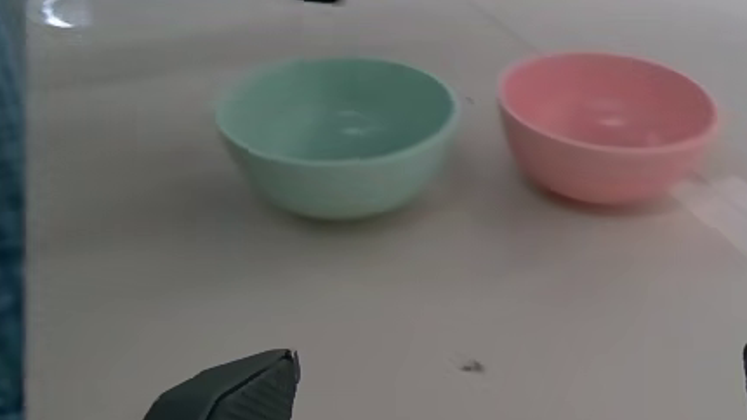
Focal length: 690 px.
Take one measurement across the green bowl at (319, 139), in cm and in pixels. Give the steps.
Physical size ≈ 11.2 cm
Edges: (224, 139), (449, 139)
Size in pixels = 449 - 224 = 225 px
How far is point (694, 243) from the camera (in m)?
0.397
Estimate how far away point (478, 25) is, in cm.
63.4
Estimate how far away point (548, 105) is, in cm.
44.6
